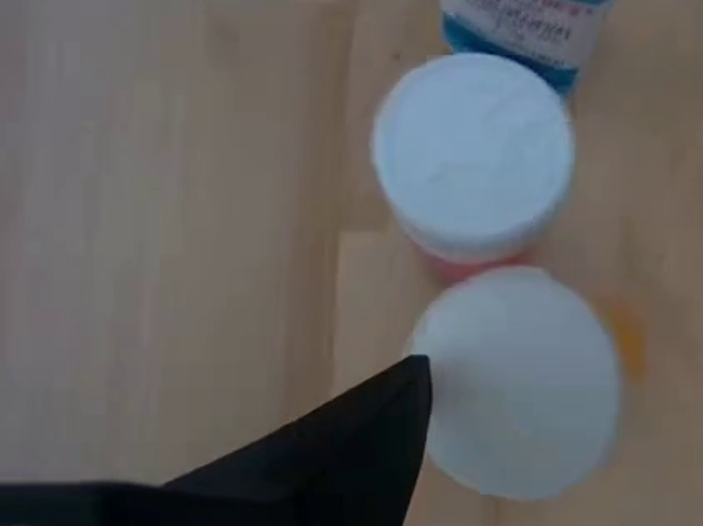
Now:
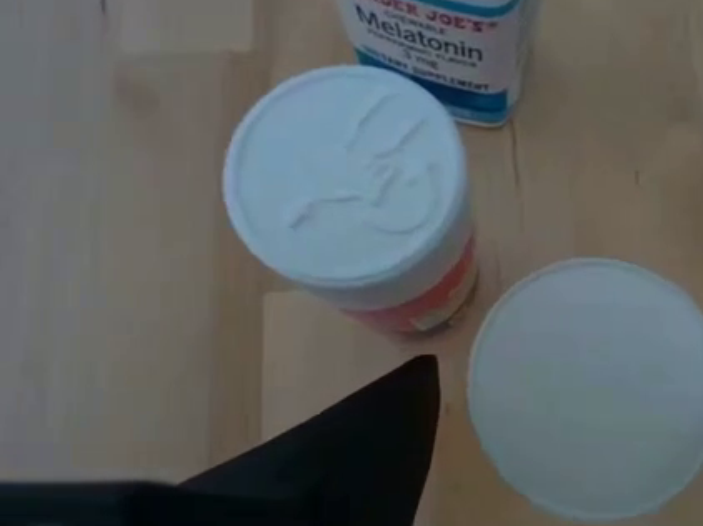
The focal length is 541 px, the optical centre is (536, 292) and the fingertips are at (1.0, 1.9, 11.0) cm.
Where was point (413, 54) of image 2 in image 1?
[504, 26]
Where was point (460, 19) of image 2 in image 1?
[561, 2]
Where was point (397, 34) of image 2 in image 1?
[495, 7]
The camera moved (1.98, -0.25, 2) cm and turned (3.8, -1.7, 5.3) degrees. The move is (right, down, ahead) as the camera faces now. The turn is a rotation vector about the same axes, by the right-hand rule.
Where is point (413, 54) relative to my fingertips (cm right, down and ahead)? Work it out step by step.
In image 1: (504, 26)
Lens distortion: small
With the camera's turn undone = (504, 26) rotated by (-3.8, 1.7, -5.3) degrees = (499, 73)
Disparity in x = 499 - 413 = 86 px
Pixels from centre = 499 - 536 = -37 px
Depth = (focal length * move right - pixels from centre * move ahead) / disparity = (541 * 1.98 - (-37) * 2) / 86 = (1071.18 - (-74)) / 86 = 1145.18 / 86 = 13.3 cm
Right of the camera = (x - centre x) * depth / focal length = (413 - 536) * 13.3 / 541 = -3.0 cm
Down from the camera = (y - centre y) * depth / focal length = (54 - 292) * 13.3 / 541 = -5.9 cm
Offset = (right, down, depth) - fingertips = (-3.0, -5.9, 13.3) - (1.0, 1.9, 11.0) = (-4.0, -7.8, 2.3) cm
If I closed now, would that point be between the fingertips? no
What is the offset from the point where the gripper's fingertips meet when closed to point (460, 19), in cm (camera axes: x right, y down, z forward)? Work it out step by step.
In image 1: (561, 2)
Lens distortion: small
With the camera's turn undone = (561, 2) rotated by (-3.8, 1.7, -5.3) degrees = (552, 45)
Disparity in x = 552 - 460 = 92 px
Pixels from centre = 552 - 536 = 16 px
Depth = (focal length * move right - pixels from centre * move ahead) / disparity = (541 * 1.98 - 16 * 2) / 92 = (1071.18 - 32) / 92 = 1039.18 / 92 = 11.3 cm
Right of the camera = (x - centre x) * depth / focal length = (460 - 536) * 11.3 / 541 = -1.6 cm
Down from the camera = (y - centre y) * depth / focal length = (19 - 292) * 11.3 / 541 = -5.7 cm
Offset = (right, down, depth) - fingertips = (-1.6, -5.7, 11.3) - (1.0, 1.9, 11.0) = (-2.6, -7.6, 0.3) cm
If I closed now, would that point be between the fingertips? no
